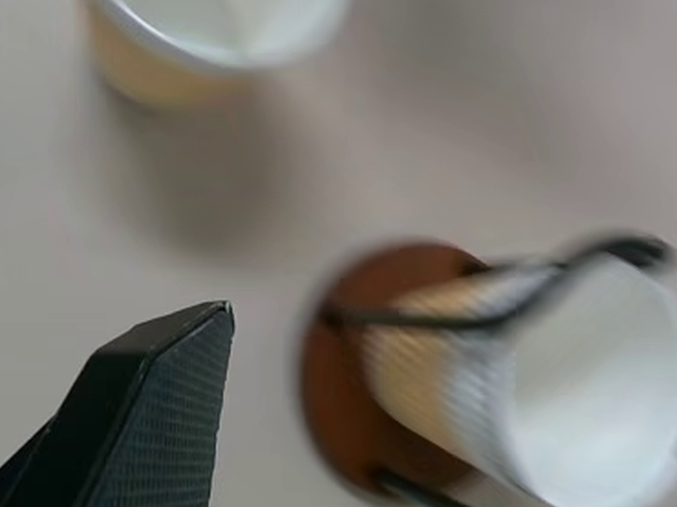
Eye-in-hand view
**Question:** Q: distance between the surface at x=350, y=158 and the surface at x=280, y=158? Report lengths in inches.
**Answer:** 1.2 inches.

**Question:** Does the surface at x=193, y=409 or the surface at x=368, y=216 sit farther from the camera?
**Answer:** The surface at x=368, y=216.

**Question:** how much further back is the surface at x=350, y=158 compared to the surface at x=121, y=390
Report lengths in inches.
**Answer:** 8.6 inches.

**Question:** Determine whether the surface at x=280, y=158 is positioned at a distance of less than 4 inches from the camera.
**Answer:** No.

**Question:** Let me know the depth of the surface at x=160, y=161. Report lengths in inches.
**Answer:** 10.3 inches.

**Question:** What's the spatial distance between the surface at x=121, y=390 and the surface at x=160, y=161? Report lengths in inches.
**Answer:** 7.8 inches.

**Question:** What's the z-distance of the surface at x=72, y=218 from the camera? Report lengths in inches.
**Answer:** 9.8 inches.

